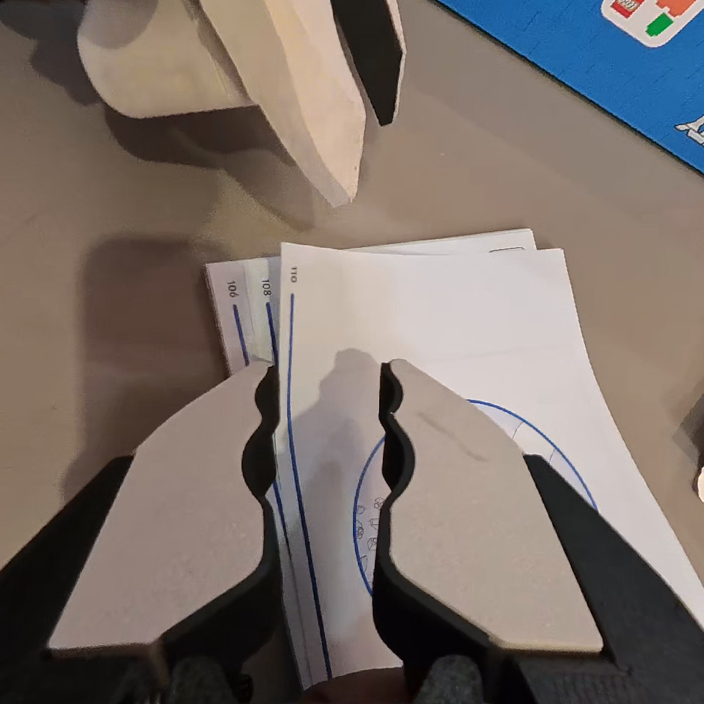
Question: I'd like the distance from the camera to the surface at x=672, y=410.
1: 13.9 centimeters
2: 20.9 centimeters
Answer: 2

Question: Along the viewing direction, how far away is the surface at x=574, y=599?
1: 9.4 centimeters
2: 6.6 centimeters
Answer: 2

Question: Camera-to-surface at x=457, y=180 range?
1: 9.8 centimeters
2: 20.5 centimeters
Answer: 2

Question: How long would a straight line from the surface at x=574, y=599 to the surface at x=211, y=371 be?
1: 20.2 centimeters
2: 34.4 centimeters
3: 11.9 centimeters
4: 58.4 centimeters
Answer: 3

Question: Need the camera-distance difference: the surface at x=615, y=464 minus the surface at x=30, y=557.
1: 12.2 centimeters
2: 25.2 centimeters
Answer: 1

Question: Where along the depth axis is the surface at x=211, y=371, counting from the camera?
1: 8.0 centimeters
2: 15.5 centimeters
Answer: 2

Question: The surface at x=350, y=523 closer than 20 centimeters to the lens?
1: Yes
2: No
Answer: 1

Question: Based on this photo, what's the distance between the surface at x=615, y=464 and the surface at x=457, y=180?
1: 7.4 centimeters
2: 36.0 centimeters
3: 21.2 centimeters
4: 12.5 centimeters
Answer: 4

